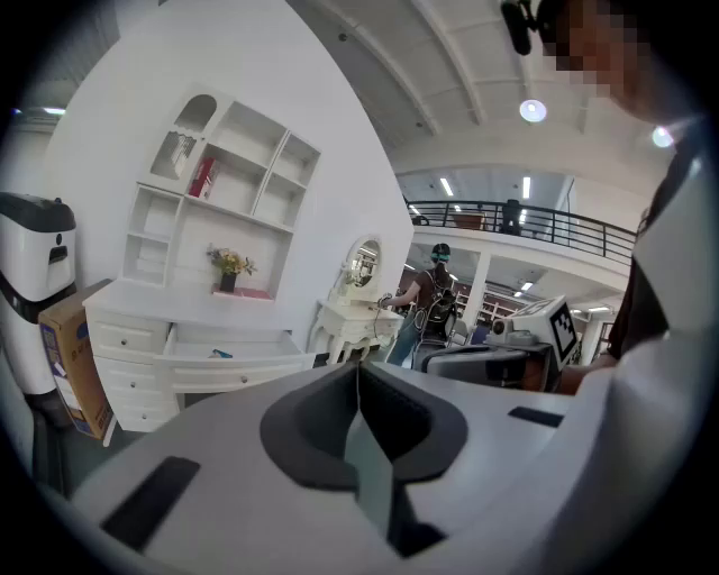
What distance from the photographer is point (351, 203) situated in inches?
65.58

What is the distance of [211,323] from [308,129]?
161.5 centimetres

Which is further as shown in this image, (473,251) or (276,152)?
(473,251)

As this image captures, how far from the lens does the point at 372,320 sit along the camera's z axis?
5.341 feet

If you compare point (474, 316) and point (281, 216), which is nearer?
point (281, 216)

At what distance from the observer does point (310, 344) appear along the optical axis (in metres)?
1.699

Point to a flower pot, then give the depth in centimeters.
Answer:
(227, 270), 86.9 centimeters

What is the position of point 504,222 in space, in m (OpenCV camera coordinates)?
(3.745, -1.569, 3.355)

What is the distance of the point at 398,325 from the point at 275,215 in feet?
5.783

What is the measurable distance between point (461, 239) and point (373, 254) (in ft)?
9.752

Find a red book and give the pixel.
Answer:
[203, 178]

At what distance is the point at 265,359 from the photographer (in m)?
0.560

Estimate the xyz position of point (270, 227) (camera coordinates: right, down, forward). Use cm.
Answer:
(-63.5, -41.7, 112.1)

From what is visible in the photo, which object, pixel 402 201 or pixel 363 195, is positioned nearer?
pixel 363 195

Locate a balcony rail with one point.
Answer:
(528,219)

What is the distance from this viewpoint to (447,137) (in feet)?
12.887

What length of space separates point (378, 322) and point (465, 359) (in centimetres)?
163.1

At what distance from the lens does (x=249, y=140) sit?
2.870ft

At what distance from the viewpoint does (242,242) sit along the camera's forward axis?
1073mm

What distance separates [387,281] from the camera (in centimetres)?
244.8
